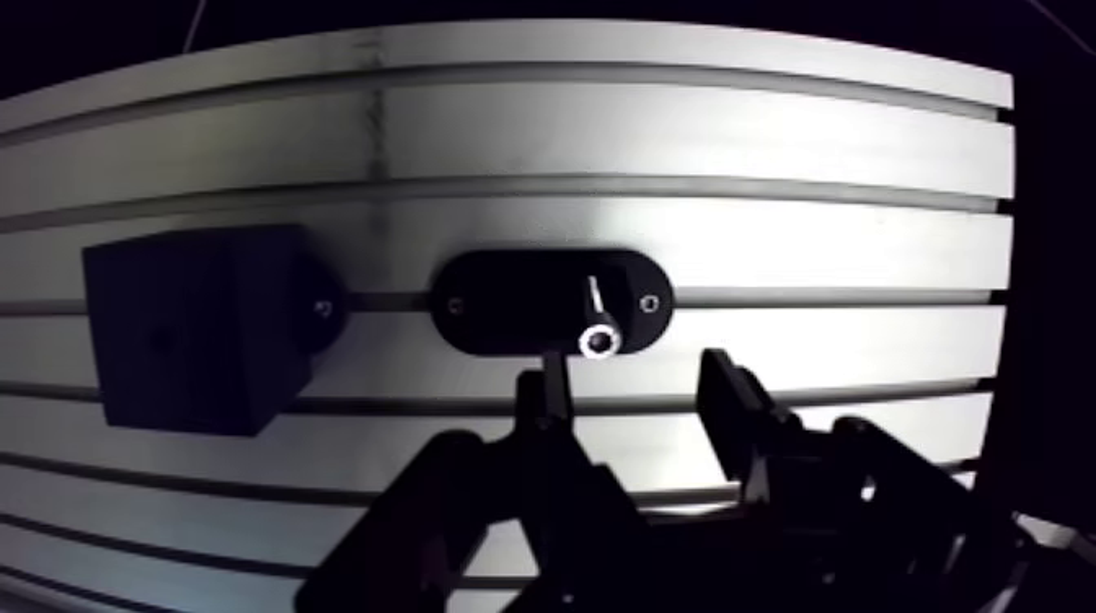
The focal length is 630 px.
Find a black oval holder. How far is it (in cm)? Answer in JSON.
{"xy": [488, 305], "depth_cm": 26.4}
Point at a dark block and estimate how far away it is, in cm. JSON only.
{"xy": [193, 330], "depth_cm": 20.8}
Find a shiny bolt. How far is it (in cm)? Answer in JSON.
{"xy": [599, 321], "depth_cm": 22.3}
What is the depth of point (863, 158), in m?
0.259
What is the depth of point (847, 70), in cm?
25.1
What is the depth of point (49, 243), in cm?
27.1
